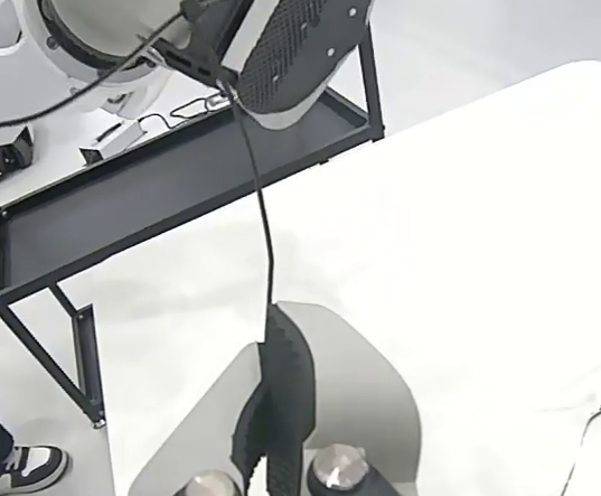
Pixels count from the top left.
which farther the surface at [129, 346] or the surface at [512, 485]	surface at [129, 346]
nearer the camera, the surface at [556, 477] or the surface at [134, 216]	surface at [556, 477]
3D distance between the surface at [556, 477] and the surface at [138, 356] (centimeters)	29.2
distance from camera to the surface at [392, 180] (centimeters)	49.9
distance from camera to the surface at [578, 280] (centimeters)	37.8
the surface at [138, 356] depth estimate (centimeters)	41.1
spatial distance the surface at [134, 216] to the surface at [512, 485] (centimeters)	79.8
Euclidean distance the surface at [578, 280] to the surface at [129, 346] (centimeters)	33.0
